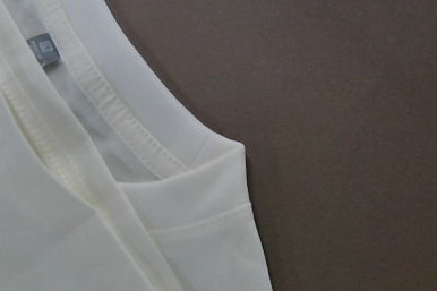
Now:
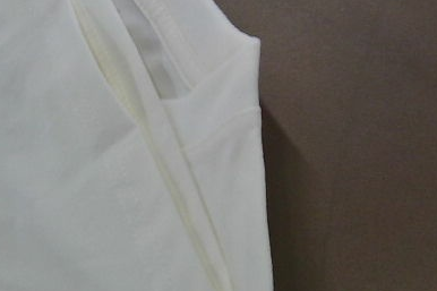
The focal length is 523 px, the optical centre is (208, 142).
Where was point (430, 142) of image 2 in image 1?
[417, 280]
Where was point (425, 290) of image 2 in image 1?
out of view
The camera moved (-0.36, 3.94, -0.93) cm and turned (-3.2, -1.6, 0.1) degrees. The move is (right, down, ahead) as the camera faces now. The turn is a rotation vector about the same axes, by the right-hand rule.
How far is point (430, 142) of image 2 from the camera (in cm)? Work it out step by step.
Match in image 1: (417, 280)
Lens distortion: small
Corrected for the turn = (417, 280) rotated by (3.2, 1.6, -0.1) degrees = (431, 250)
Disparity in y = 250 - 142 = 108 px
Pixels from centre = 250 - 142 = 108 px
Depth = (focal length × move down - pixels from centre × move ahead) / disparity = (523 × 3.94 - 108 × (-0.93)) / 108 = (2060.62 - (-100.44)) / 108 = 2161.06 / 108 = 20.0 cm
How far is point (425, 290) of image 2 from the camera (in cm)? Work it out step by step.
Match in image 1: out of view, so can't triangulate
Depth ≈ 19.7 cm
